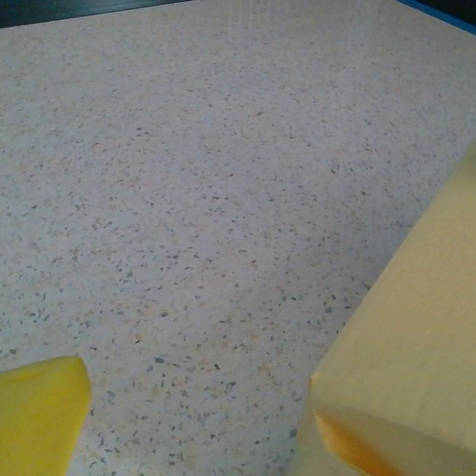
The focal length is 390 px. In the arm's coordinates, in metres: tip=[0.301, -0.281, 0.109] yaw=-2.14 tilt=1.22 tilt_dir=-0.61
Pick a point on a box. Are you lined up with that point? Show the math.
Box: pixel (457, 297)
Where the gripper would land if lowered straight down: (239, 471)
Offset right in the picture ≈ 0.045 m
Offset up in the picture ≈ 0.015 m
Picture right, in the arm's axes = (cos(yaw), sin(yaw)) = (cos(-2.14), sin(-2.14)) = (-0.539, -0.842)
Picture up, in the arm's axes = (-sin(yaw), cos(yaw)) = (0.842, -0.539)
Move = offset right × picture right + offset up × picture up = 0.045 × (-0.539, -0.842) + 0.015 × (0.842, -0.539) = (-0.012, -0.046) m
New position = tip + move = (0.301, -0.281) + (-0.012, -0.046) = (0.289, -0.327) m
Length of the move = √((-0.012)² + (-0.046)²) = 0.048 m
Lined up (within 0.02 m)? 0.048 ≥ 0.02, so no
